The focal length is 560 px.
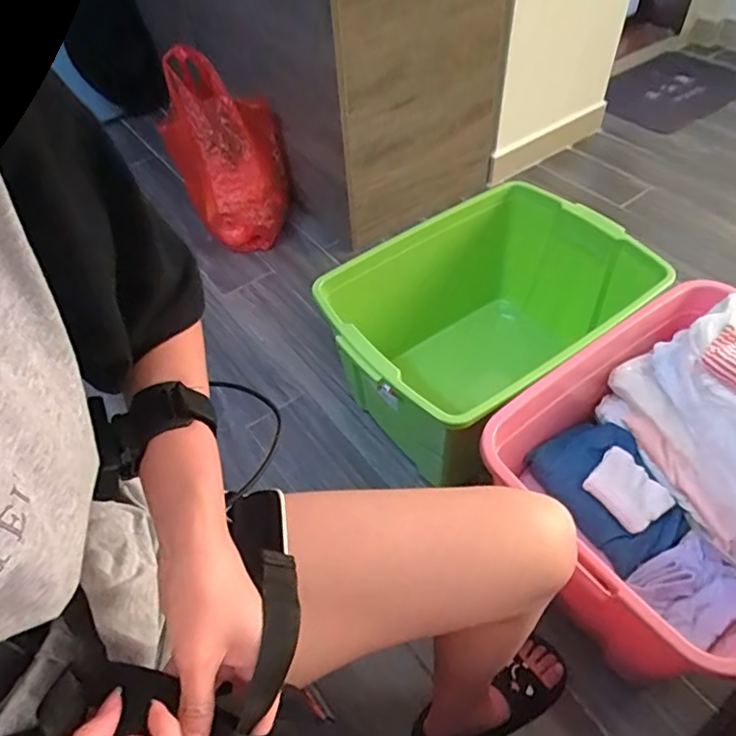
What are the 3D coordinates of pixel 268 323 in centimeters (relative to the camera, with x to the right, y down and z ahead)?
(-24.3, -11.0, 138.2)

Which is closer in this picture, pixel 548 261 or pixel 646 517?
pixel 646 517

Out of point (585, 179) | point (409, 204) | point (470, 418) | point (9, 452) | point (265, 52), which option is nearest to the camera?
point (9, 452)

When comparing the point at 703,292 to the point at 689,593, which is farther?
the point at 703,292

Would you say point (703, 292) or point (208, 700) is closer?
point (208, 700)

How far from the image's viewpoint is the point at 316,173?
58.43 inches

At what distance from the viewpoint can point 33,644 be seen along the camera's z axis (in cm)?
31.6

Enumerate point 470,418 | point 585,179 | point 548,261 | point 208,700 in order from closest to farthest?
point 208,700, point 470,418, point 548,261, point 585,179

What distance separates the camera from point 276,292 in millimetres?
1433

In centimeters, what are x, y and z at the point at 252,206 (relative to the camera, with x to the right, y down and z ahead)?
(-29.9, -41.9, 146.0)

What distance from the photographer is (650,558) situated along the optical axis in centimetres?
83.4

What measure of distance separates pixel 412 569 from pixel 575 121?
1.81 metres

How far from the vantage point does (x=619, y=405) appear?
3.055 feet

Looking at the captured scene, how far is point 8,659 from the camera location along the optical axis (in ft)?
1.00

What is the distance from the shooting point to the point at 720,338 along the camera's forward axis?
2.757 feet

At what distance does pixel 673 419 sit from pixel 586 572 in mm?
336

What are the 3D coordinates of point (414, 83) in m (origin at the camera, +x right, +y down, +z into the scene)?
(0.111, -0.677, 1.342)

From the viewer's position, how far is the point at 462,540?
471 mm

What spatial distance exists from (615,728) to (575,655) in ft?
0.34

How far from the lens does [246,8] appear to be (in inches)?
50.61

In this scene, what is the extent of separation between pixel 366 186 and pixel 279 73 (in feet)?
1.07

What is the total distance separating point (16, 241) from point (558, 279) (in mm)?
1126

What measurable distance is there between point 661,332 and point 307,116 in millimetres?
915
